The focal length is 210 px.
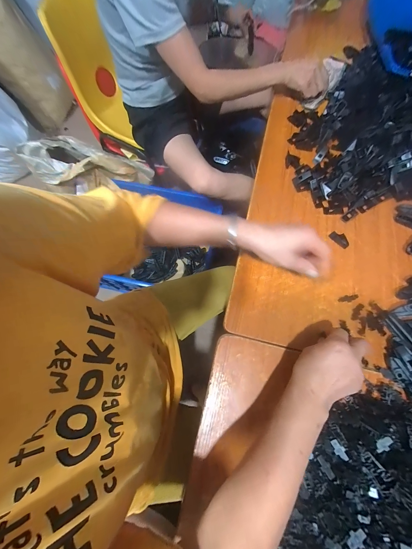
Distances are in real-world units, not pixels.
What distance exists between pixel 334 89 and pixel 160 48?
470 millimetres

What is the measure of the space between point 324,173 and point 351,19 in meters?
0.670

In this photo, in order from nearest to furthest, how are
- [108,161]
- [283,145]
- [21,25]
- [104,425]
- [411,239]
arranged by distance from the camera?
[104,425], [411,239], [283,145], [108,161], [21,25]

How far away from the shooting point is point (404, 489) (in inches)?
9.76

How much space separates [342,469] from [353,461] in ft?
0.059

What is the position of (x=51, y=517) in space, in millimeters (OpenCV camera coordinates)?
(-126, 197, 169)

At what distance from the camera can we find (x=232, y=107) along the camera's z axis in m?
0.838

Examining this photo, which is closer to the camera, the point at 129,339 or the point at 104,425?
the point at 104,425

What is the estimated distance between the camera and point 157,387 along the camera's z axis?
386 mm

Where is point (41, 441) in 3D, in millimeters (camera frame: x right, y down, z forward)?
(-148, 150, 187)

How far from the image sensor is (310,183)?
1.542ft

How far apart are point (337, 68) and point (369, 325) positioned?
0.708 m

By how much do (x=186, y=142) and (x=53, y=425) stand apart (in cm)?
79.1

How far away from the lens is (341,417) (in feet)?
1.085

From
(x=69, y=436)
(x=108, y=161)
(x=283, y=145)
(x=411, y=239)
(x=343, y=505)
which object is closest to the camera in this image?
(x=69, y=436)

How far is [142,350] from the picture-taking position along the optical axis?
1.214ft

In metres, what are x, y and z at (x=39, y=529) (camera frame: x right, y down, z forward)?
(-0.126, 0.194, 0.158)

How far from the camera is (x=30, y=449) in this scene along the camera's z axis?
0.178m

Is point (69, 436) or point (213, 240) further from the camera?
point (213, 240)

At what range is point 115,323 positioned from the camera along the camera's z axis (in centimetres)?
30.1

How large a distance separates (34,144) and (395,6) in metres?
1.136

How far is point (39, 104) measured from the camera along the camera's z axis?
4.429ft

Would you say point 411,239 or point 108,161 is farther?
point 108,161
